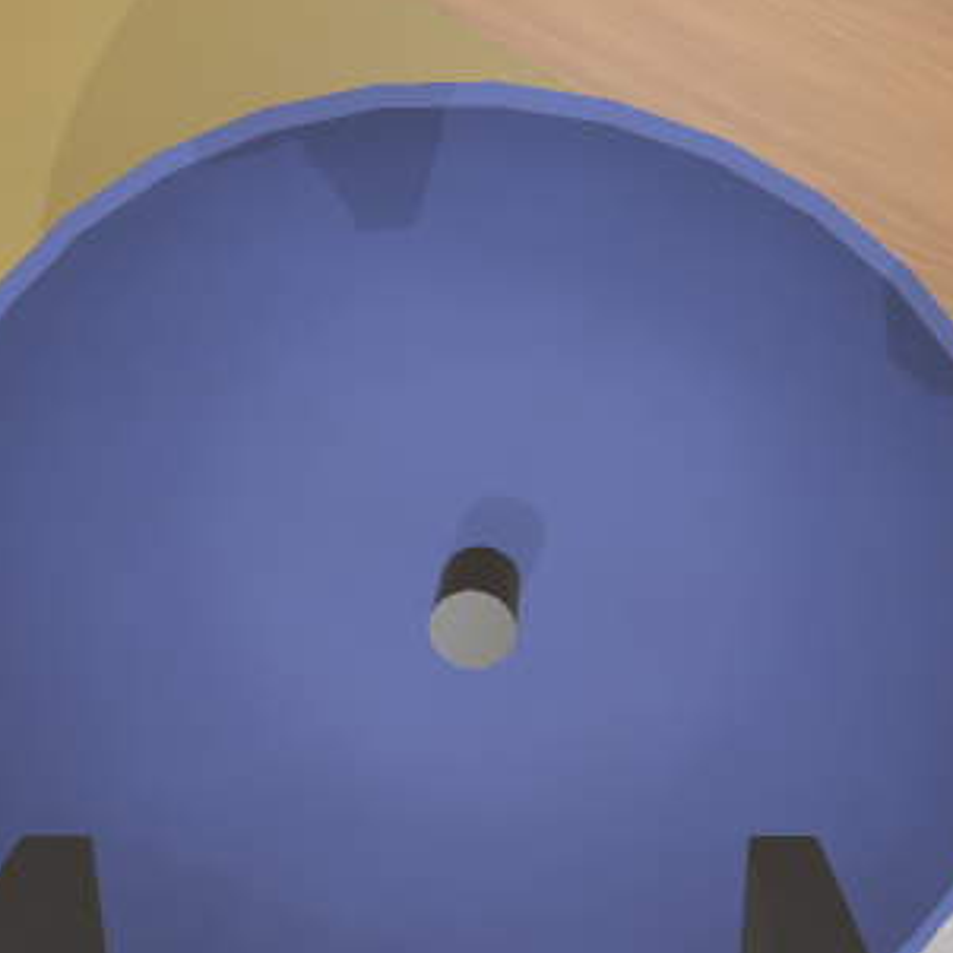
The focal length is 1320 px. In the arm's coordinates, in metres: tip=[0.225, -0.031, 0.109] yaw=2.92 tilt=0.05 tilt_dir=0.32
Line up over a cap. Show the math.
Cap: at (476, 609)
Going straight down, the gripper lands at: (497, 508)
Error right in the image ≈ -0.002 m
Error up in the image ≈ -0.012 m
Image right, in the arm's axes = (cos(yaw), sin(yaw)) = (cos(2.92), sin(2.92)) = (-0.976, 0.220)
Image up, in the arm's axes = (-sin(yaw), cos(yaw)) = (-0.220, -0.976)
Move = error right * image right + error up * image up = -0.002 * (-0.976, 0.220) + (-0.012) * (-0.220, -0.976) = (0.005, 0.011) m
New position = tip + move = (0.225, -0.031) + (0.005, 0.011) = (0.230, -0.020) m
Distance to move = sqrt(0.005^2 + 0.011^2) = 0.012 m
Lined up already (within 0.02 m)? 0.012 < 0.02, so yes
